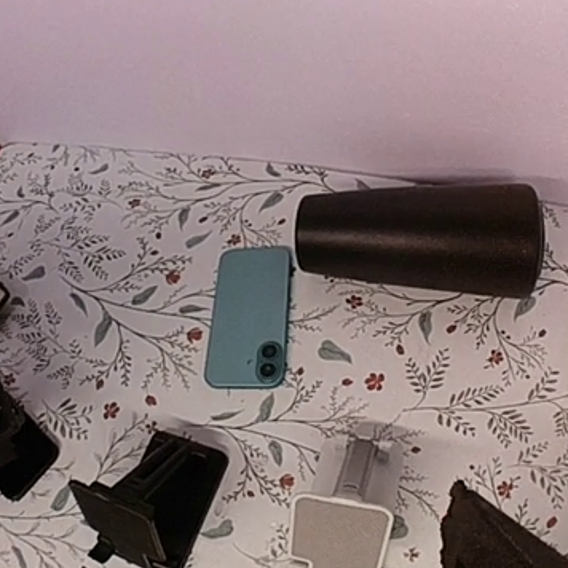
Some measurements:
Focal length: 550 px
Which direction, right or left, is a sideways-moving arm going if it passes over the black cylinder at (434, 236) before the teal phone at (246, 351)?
left
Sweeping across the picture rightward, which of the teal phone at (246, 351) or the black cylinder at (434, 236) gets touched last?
the black cylinder
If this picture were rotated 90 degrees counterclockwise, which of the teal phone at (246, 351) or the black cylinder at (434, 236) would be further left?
the black cylinder
